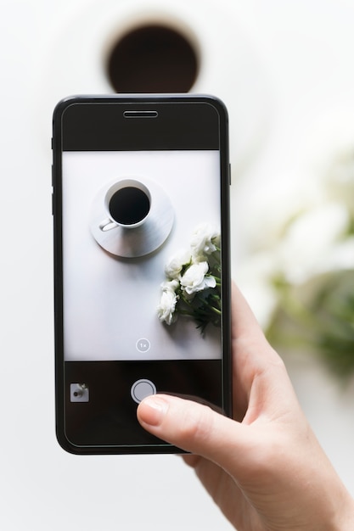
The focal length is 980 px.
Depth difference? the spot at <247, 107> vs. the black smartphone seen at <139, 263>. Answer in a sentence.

Compared with the black smartphone seen at <139, 263>, the spot at <247, 107> is farther from the lens by 0.077 meters.

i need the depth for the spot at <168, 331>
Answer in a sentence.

Seen from the camera, the spot at <168, 331> lies at a depth of 0.436 meters.

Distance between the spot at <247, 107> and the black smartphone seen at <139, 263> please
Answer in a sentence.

From the spot at <247, 107> to the black smartphone seen at <139, 263> it is 0.124 meters.

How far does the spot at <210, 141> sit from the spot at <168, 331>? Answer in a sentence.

The segment joining the spot at <168, 331> and the spot at <210, 141> has a length of 0.086 meters.

